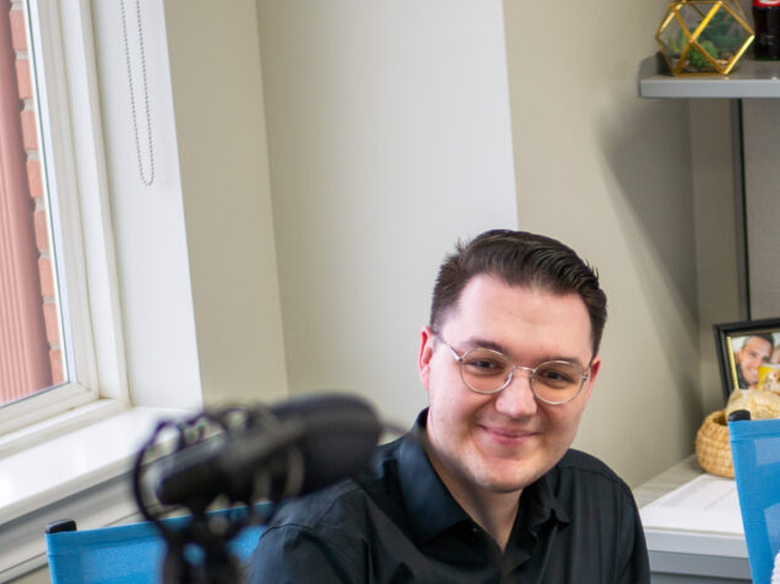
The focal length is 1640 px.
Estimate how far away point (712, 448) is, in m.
2.639
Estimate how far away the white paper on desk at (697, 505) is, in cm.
241.0
